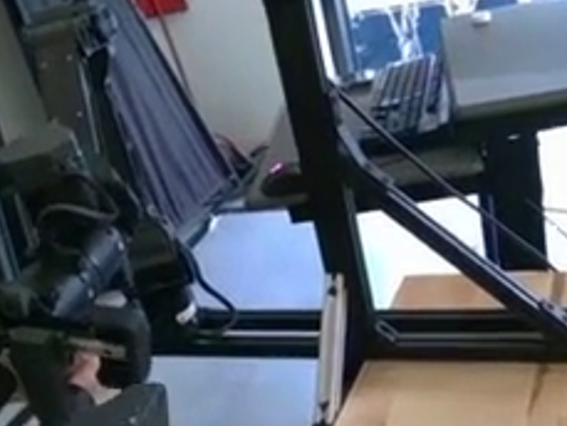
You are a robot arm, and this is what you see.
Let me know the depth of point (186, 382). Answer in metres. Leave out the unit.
2.495

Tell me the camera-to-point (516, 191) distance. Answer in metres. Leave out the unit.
1.164

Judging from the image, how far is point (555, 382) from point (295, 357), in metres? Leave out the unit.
0.292

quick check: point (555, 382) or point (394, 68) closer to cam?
point (555, 382)

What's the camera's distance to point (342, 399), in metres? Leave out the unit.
0.812

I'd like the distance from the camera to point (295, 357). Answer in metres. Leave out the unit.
0.909

